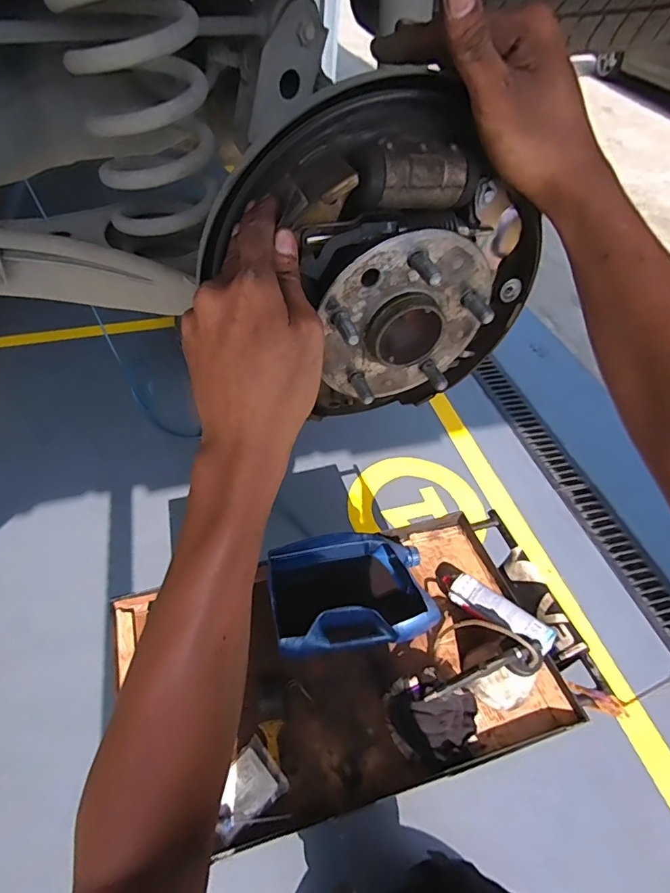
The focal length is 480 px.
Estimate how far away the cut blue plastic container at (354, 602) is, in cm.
96.8
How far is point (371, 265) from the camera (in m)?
0.33
